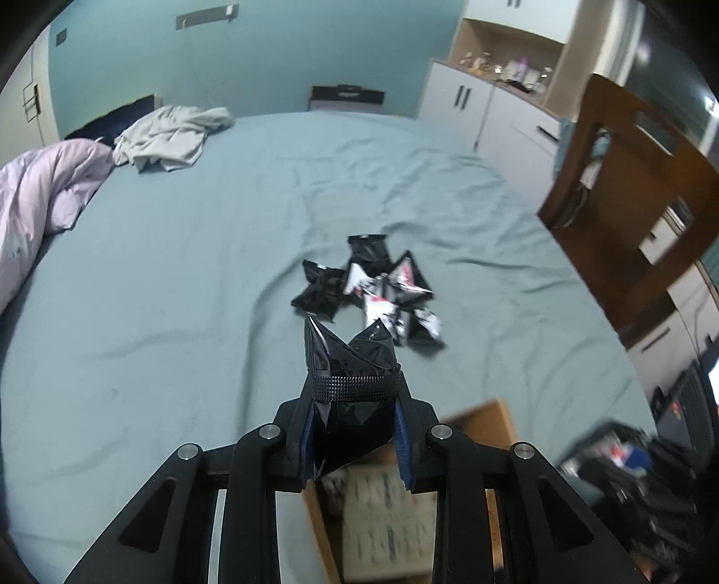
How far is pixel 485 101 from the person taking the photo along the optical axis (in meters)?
1.023

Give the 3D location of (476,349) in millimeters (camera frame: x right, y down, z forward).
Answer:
(148, 53, 320)

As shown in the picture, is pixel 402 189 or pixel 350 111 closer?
pixel 402 189

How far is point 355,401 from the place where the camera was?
0.302 feet

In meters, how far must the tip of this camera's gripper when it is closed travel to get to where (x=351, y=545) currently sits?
0.136

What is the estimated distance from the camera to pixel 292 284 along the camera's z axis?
1.060ft

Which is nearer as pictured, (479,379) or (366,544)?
(366,544)

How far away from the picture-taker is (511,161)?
1.034 metres

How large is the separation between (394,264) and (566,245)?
23.59 inches

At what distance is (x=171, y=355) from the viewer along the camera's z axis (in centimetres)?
24.7

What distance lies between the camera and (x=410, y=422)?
0.270 ft

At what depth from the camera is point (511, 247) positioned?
450 millimetres

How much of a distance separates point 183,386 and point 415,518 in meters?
0.246

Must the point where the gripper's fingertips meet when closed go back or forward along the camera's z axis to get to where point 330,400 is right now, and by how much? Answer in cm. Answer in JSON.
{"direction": "back", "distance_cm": 4.0}

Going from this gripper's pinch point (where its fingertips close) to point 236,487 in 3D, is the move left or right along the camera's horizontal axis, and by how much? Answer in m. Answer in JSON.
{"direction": "left", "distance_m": 0.029}

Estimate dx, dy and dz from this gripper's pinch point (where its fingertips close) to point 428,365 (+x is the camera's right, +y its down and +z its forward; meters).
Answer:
(0.080, 0.031, 0.169)

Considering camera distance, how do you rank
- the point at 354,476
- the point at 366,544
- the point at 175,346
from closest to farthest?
the point at 366,544, the point at 354,476, the point at 175,346

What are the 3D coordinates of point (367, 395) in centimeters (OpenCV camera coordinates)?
(0.3, 3.1, 9.3)

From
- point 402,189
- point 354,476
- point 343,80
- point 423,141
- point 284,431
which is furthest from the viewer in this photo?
point 343,80

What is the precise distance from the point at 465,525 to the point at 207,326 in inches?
11.78

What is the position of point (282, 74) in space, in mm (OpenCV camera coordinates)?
(-409, -1279, 1084)

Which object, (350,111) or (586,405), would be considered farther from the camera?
(350,111)

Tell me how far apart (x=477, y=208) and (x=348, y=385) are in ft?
1.738

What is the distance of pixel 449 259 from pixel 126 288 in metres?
0.468

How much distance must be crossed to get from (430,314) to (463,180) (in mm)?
436

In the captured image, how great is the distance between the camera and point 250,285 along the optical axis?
0.311 metres

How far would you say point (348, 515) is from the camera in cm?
16.3
